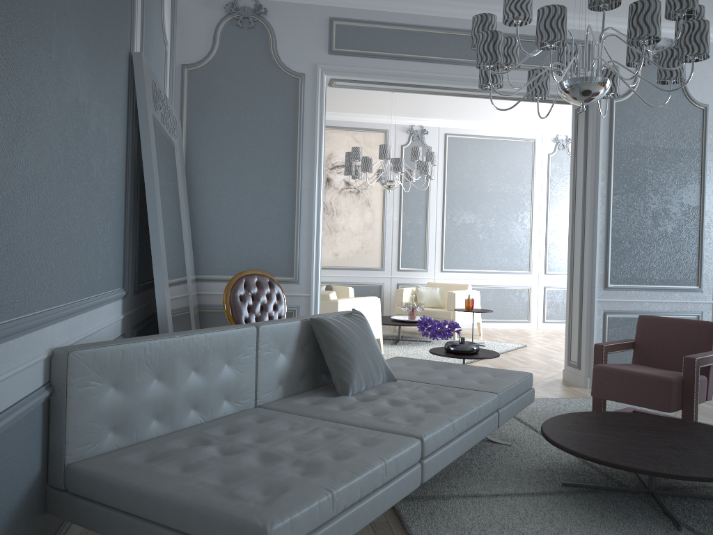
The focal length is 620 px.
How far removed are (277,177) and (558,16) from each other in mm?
2313

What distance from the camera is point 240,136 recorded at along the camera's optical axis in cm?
417

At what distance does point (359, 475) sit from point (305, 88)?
10.3ft

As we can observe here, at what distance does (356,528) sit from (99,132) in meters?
1.56

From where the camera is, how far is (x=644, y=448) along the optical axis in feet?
7.83

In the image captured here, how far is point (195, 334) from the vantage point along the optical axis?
6.79 feet

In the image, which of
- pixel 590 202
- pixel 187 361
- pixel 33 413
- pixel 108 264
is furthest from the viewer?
pixel 590 202

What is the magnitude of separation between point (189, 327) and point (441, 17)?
2765 mm

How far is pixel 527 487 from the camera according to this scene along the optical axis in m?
2.56

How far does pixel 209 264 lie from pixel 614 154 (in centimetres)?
307

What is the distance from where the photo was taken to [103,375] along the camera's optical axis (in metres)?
1.77

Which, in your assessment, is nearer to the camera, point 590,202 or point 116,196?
point 116,196

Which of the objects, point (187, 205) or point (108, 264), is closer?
point (108, 264)

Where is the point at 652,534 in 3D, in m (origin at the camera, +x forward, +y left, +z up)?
(2.15, -1.03, -0.97)

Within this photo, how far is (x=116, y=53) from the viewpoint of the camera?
2.39 m

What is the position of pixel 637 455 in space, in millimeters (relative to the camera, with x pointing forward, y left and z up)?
(2297, -1045, -738)

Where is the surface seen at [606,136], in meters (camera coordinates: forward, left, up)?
(4.62, -1.87, 0.90)

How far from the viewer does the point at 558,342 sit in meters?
7.12

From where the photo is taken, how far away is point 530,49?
4.51 m

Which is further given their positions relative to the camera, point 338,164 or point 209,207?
point 338,164

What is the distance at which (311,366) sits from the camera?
2670mm

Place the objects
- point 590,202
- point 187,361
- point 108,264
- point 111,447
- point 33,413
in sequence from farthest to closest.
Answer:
point 590,202 > point 108,264 > point 187,361 > point 111,447 > point 33,413

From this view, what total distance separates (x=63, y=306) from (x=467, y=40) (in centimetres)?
354
